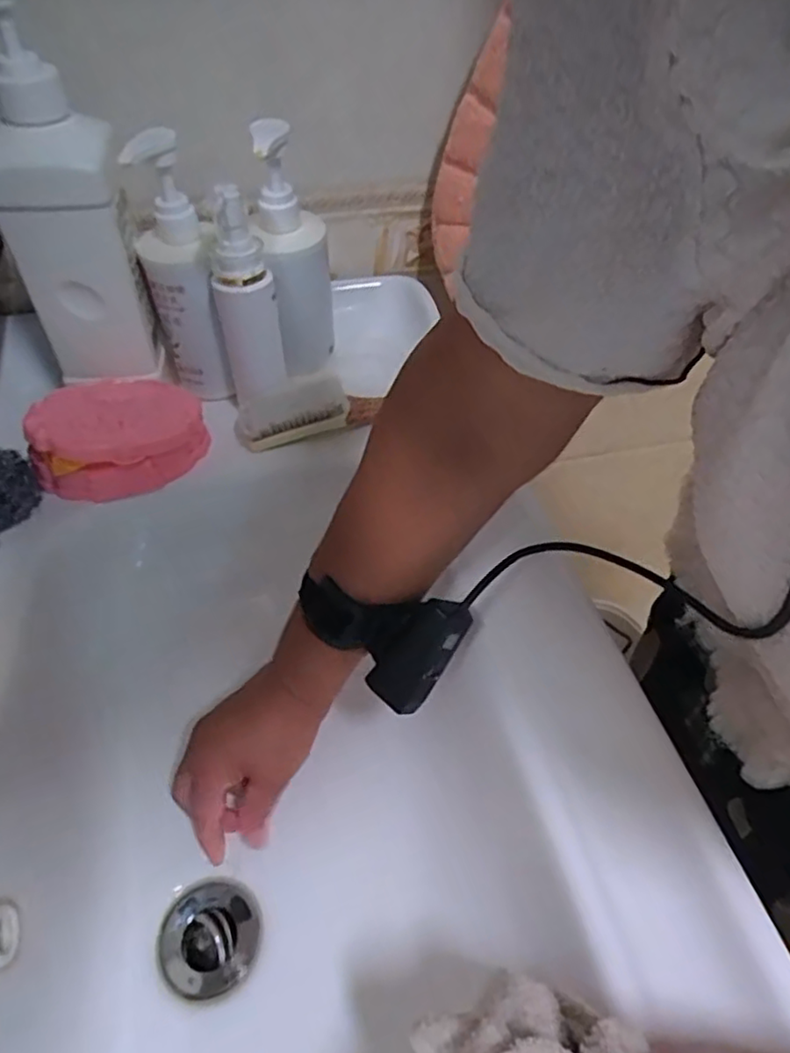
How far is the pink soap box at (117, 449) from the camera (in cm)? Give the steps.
Endpoints: (23, 436), (210, 436)
Real span ≈ 14.4 cm
Span in pixels = 210 - 23 = 187 px
Focal length ≈ 630 px
Depth = focal length · real span / span in pixels = 630 · 14.4 / 187 = 48.5 cm
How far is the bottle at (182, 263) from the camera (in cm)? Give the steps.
Endpoints: (141, 131), (208, 401)
Real span ≈ 21.2 cm
Span in pixels = √((208 - 141)² + (401 - 131)²) = 278 px
Depth = focal length · real span / span in pixels = 630 · 21.2 / 278 = 48.0 cm
